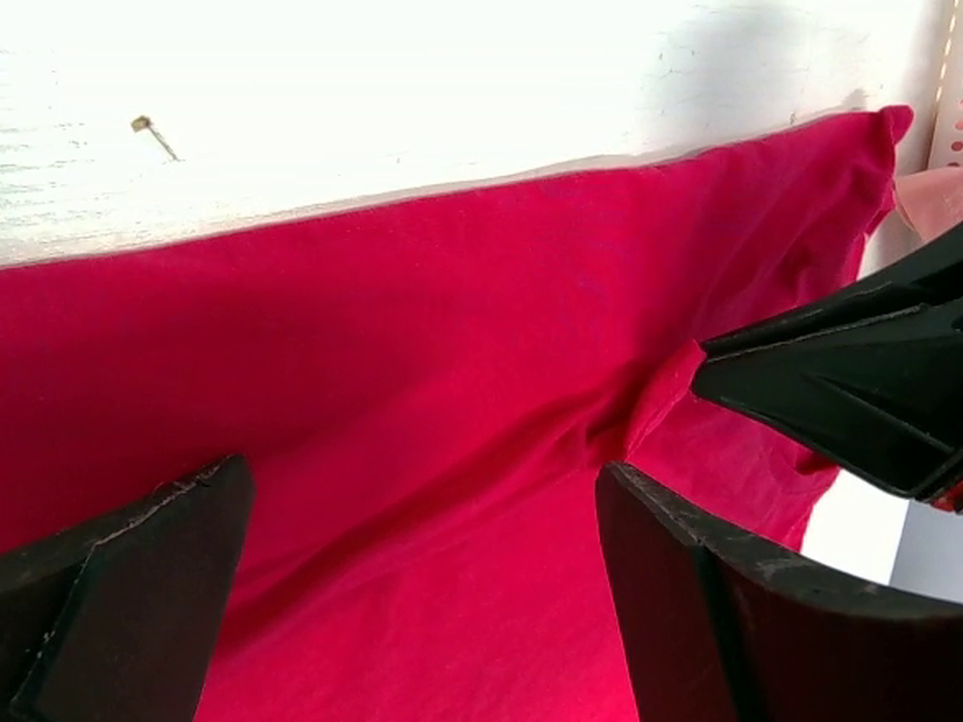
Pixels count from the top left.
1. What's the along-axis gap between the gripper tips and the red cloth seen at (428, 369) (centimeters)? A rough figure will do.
4 centimeters more.
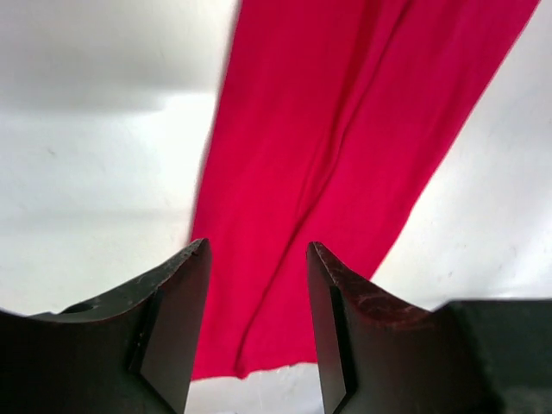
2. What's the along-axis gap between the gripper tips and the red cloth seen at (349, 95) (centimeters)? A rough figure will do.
13 centimeters more.
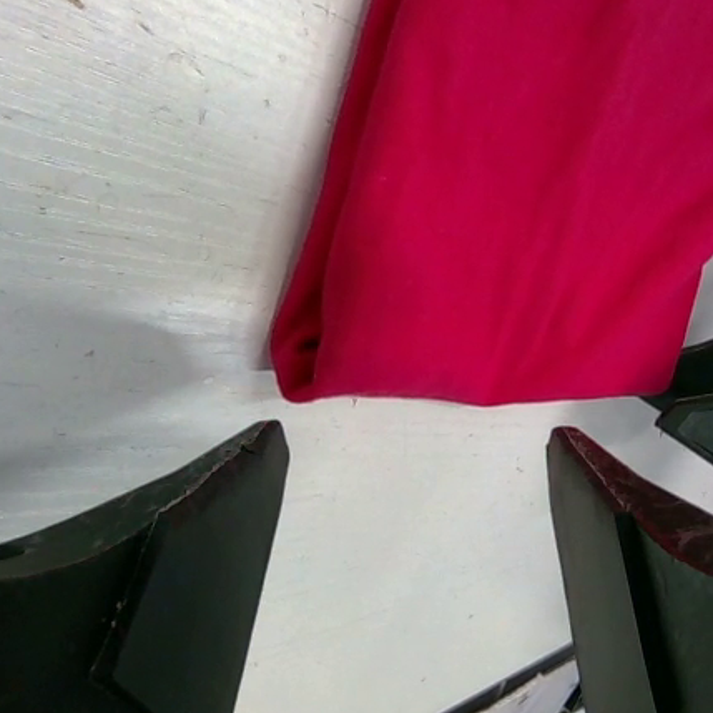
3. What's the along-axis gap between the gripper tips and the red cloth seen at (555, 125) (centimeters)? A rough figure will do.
10 centimeters more.
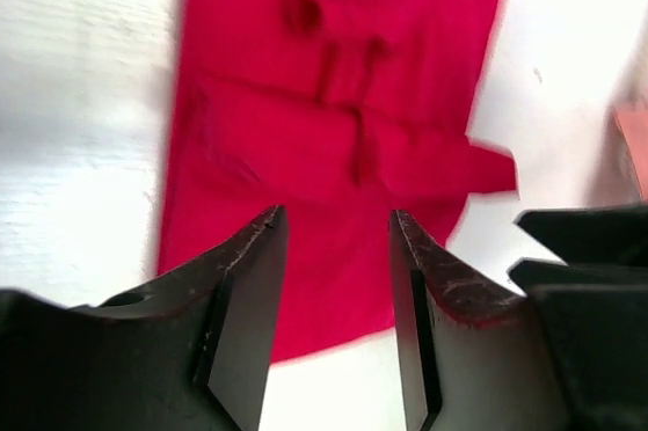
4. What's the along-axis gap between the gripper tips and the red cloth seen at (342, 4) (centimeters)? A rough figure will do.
11 centimeters more.
